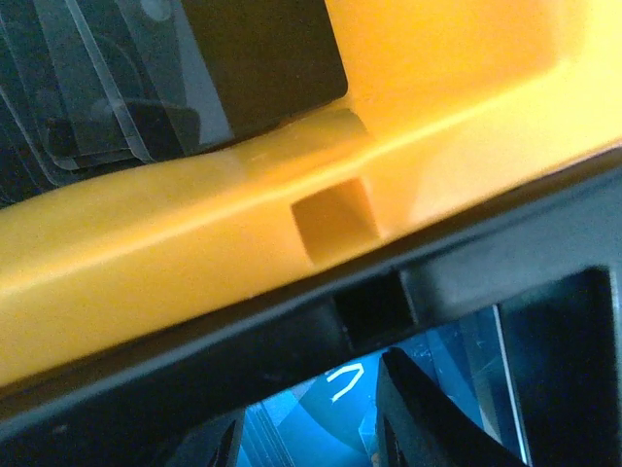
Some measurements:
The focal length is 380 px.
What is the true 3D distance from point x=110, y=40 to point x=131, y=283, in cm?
8.0 cm
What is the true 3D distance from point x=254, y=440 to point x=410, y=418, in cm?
9.2 cm
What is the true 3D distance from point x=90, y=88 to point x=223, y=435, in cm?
8.9 cm
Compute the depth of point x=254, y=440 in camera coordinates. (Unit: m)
0.138 m
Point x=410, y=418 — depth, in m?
0.065 m
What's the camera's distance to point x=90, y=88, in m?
0.096 m
